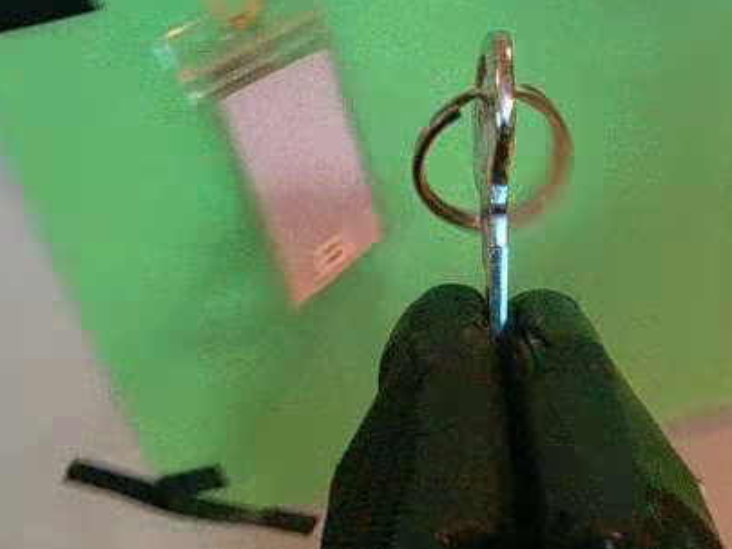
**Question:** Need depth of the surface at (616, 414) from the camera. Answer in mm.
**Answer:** 67

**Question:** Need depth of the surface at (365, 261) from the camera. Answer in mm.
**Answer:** 305

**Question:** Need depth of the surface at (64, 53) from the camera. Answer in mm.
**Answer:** 257

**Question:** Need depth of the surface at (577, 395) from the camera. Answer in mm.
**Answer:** 69

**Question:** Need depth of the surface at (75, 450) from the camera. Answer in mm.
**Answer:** 350

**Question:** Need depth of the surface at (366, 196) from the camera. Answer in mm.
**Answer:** 288

